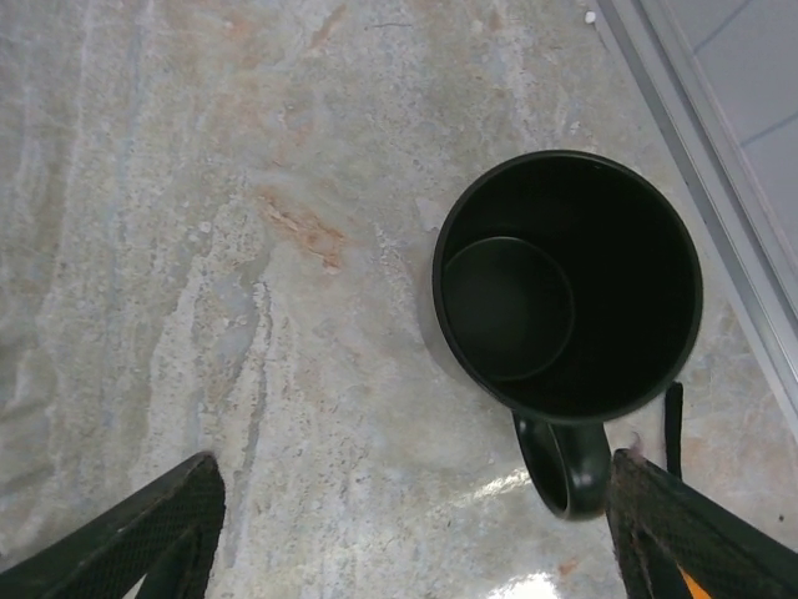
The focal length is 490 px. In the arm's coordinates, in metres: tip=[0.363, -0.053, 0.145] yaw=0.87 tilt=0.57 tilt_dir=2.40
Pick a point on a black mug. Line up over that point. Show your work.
Black mug: pixel (567, 287)
Going straight down, the gripper lands at: (405, 408)
Gap right in the image: about 0.078 m
Gap up in the image: about 0.057 m
Image right, in the arm's axes = (cos(yaw), sin(yaw)) = (cos(0.87), sin(0.87)) = (0.645, 0.764)
Image up, in the arm's axes = (-sin(yaw), cos(yaw)) = (-0.764, 0.645)
Move = gap right * image right + gap up * image up = 0.078 * (0.645, 0.764) + 0.057 * (-0.764, 0.645) = (0.007, 0.096) m
Goal = tip + move = (0.363, -0.053) + (0.007, 0.096) = (0.370, 0.043) m
Length of the move = sqrt(0.007^2 + 0.096^2) = 0.096 m
Lined up before moving (within 0.02 m)? 0.096 >= 0.02, so no
